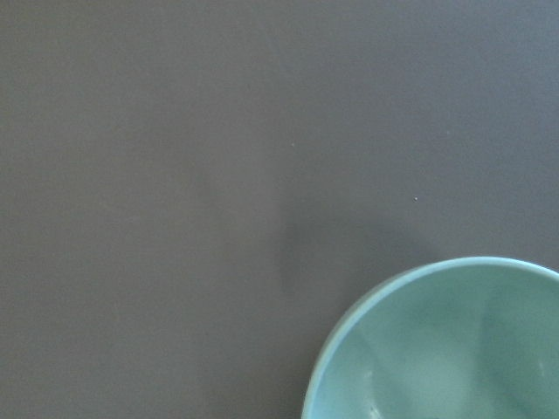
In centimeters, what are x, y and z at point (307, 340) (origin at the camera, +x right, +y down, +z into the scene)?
(1.3, 6.1, 19.3)

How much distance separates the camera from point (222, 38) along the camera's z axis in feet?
0.63

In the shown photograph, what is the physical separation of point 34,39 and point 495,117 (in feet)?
0.73

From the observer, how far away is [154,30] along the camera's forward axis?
0.628ft

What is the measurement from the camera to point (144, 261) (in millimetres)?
191

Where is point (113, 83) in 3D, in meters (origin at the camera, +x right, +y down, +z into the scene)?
(-0.078, -0.060, 0.191)

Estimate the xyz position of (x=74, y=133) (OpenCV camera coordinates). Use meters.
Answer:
(-0.096, -0.037, 0.190)

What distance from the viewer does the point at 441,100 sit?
196mm

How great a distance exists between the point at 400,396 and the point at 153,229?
138 mm

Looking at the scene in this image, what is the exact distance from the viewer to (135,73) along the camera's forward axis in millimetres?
191

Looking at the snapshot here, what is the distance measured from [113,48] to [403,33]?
13.8 centimetres

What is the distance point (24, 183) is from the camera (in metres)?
0.19

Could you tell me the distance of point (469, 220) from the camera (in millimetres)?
196

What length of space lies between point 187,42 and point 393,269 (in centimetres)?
14.6

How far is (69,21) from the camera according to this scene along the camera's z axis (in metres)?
0.19

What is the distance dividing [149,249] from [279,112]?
8.9 cm

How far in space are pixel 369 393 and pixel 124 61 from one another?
19.1 cm

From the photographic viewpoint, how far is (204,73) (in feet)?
0.63
